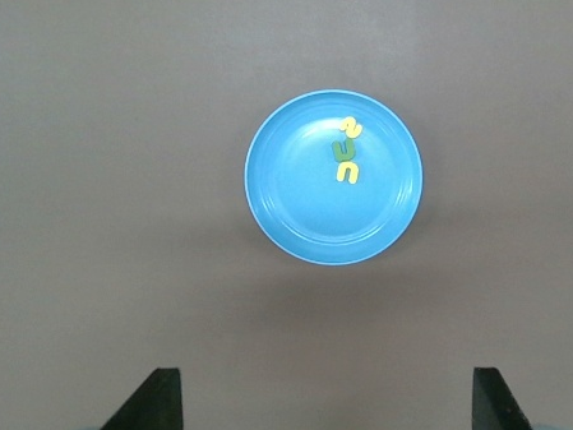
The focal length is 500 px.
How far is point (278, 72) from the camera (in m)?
0.55
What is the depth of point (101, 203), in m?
0.56
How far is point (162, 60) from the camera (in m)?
0.55
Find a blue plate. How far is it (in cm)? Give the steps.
Position in the image: (334, 179)
Edge pixels: (245, 177), (421, 177)
Apparent size = 421 − 245 = 176 px
Actual size ≈ 19.6 cm
Distance = focal length × actual size / apparent size = 500 × 19.6 / 176 = 55.7 cm
